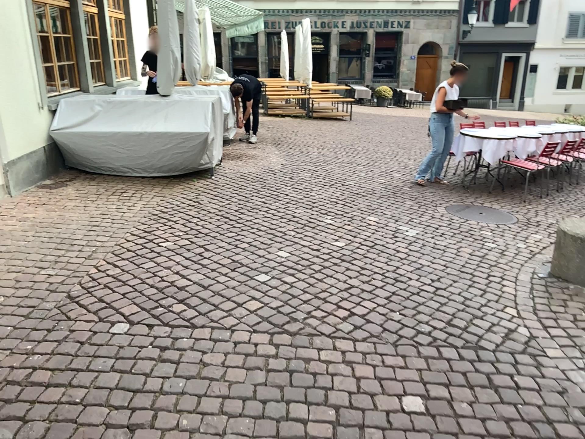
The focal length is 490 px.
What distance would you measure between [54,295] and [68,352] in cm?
71

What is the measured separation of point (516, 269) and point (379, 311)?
1550mm

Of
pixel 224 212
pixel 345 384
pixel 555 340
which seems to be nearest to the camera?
pixel 345 384

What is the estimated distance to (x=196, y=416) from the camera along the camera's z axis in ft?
6.48

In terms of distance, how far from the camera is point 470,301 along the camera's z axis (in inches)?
127

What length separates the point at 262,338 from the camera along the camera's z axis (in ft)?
8.55

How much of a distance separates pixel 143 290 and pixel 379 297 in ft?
4.95

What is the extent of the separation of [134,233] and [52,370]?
1909 millimetres

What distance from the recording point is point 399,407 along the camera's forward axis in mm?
2113

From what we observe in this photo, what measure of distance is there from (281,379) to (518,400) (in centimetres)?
108

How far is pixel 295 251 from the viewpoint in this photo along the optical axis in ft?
12.7

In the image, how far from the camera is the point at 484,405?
85.9 inches

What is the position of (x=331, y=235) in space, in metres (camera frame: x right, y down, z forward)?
(0.39, 0.14, 4.30)

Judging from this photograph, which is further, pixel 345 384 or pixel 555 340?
pixel 555 340

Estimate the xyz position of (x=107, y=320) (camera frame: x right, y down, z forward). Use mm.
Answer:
(-1002, 558, 2711)

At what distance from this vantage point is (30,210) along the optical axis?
459 cm

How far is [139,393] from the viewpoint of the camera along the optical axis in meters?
2.11

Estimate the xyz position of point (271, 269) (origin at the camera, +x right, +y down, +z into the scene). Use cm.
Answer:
(-11, 36, 349)

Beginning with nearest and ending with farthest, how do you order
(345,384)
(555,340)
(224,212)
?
1. (345,384)
2. (555,340)
3. (224,212)

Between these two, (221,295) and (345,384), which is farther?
(221,295)

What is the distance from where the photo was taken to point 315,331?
2.71m

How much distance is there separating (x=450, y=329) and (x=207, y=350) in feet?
4.59
